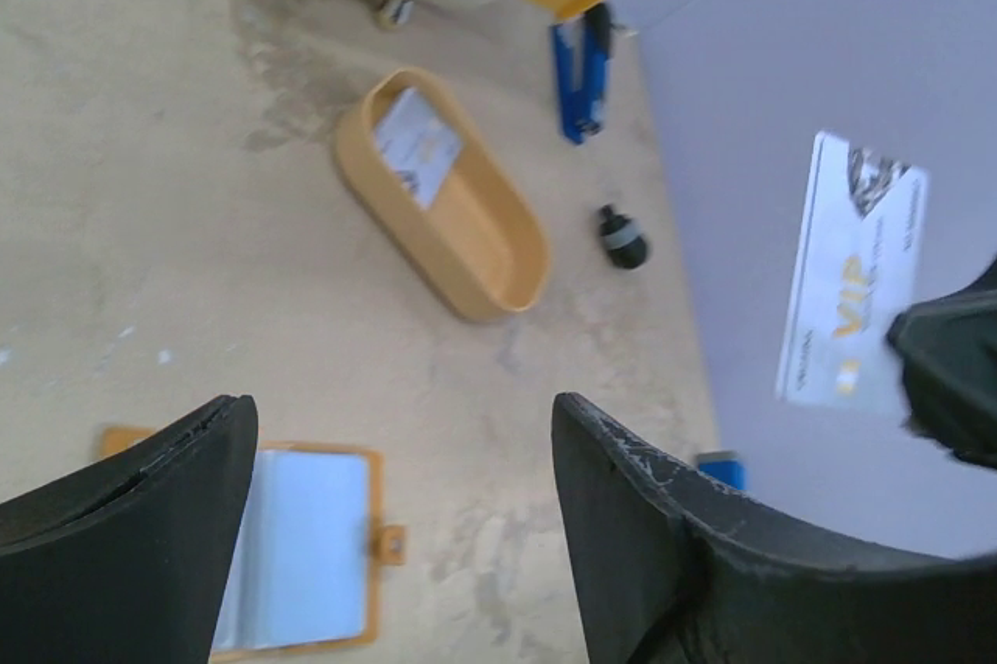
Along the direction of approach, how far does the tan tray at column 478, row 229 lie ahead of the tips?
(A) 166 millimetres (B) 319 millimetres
B
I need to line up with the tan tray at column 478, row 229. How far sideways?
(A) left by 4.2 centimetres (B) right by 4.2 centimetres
B
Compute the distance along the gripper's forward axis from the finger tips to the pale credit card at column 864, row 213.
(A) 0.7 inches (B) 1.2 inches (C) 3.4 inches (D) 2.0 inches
C
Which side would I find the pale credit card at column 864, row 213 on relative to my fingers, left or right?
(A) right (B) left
A
